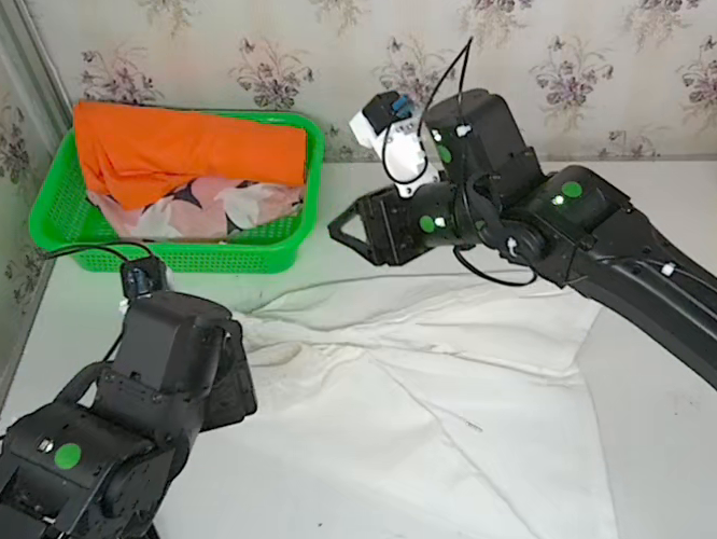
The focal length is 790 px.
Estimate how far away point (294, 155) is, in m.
1.096
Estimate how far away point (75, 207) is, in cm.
111.8
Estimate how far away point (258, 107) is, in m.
1.196
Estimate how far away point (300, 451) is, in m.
0.943
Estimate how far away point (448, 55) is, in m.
1.139
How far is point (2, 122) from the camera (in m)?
1.066
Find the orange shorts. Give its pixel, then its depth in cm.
(130, 155), 110.0 cm
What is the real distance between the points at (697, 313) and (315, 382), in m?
0.555
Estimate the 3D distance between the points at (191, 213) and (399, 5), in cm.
41.1
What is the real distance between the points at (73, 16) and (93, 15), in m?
0.027
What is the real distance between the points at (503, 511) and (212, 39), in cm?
74.5
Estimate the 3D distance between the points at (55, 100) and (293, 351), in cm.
54.7
